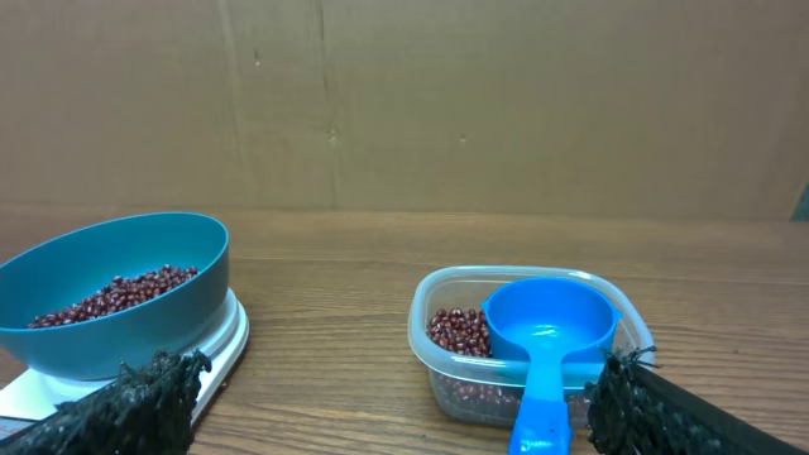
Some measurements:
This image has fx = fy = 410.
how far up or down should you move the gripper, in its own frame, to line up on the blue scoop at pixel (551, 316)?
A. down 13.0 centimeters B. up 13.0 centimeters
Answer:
A. down 13.0 centimeters
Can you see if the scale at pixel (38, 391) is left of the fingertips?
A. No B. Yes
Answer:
B. Yes
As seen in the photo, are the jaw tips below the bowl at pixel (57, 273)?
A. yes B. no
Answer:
A. yes
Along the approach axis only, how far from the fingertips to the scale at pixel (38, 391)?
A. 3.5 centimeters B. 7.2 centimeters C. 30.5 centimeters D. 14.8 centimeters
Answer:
D. 14.8 centimeters
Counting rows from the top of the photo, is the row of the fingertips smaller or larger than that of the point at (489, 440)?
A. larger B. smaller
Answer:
B. smaller
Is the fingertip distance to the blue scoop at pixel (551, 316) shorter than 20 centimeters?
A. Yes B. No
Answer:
B. No
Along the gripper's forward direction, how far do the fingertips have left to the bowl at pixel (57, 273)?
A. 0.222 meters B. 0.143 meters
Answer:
A. 0.222 meters
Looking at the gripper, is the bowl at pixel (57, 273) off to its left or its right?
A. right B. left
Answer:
B. left
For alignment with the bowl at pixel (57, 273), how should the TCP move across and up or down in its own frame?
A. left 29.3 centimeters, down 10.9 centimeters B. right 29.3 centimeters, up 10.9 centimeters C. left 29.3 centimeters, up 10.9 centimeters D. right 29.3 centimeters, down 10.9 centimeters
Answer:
A. left 29.3 centimeters, down 10.9 centimeters
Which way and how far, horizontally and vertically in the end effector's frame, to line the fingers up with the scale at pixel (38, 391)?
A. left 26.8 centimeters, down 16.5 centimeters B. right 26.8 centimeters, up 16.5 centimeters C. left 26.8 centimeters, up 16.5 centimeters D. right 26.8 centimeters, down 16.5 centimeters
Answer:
A. left 26.8 centimeters, down 16.5 centimeters
